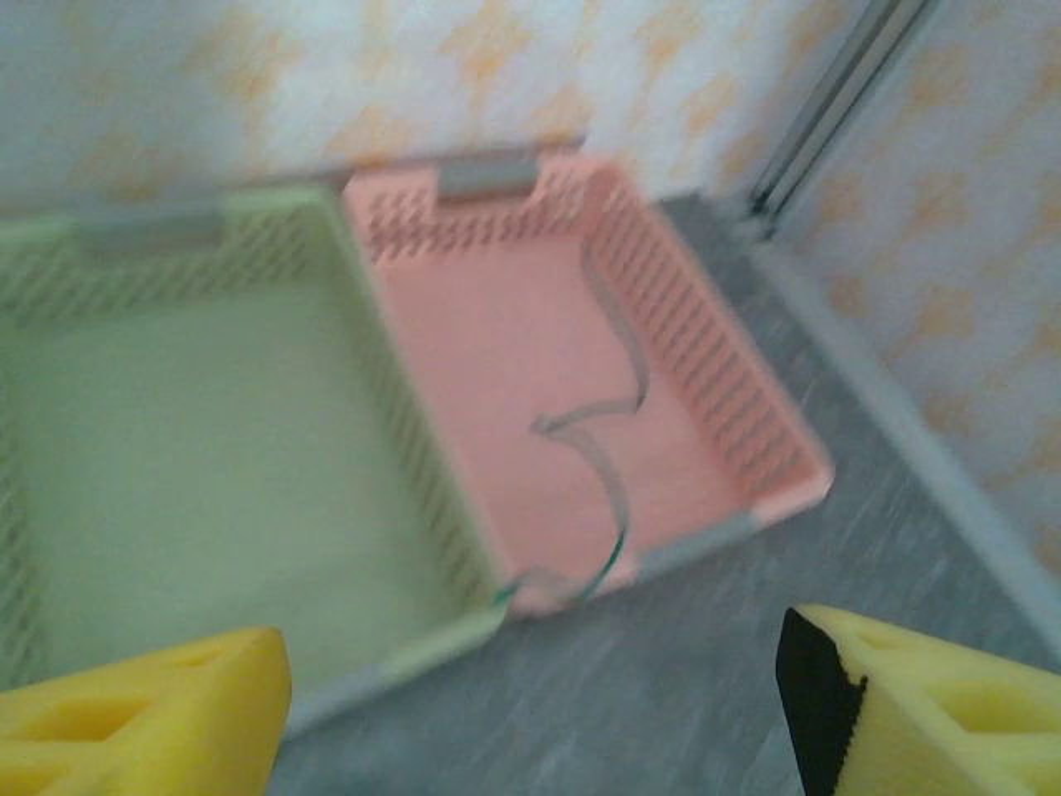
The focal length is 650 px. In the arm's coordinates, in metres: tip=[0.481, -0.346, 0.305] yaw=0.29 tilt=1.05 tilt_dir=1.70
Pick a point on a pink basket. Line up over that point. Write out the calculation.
Pink basket: pixel (581, 364)
Spot straight below the gripper: (391, 772)
Gap right in the picture ≈ 0.109 m
Gap up in the picture ≈ 0.264 m
Picture right, in the arm's axes = (cos(yaw), sin(yaw)) = (cos(0.29), sin(0.29)) = (0.958, 0.286)
Picture up, in the arm's axes = (-sin(yaw), cos(yaw)) = (-0.286, 0.958)
Move = gap right × picture right + gap up × picture up = 0.109 × (0.958, 0.286) + 0.264 × (-0.286, 0.958) = (0.029, 0.284) m
Target = tip + move = (0.481, -0.346) + (0.029, 0.284) = (0.510, -0.062) m
Distance to move = √(0.029² + 0.284²) = 0.285 m
Already lined up (within 0.02 m)? 0.285 ≥ 0.02, so no
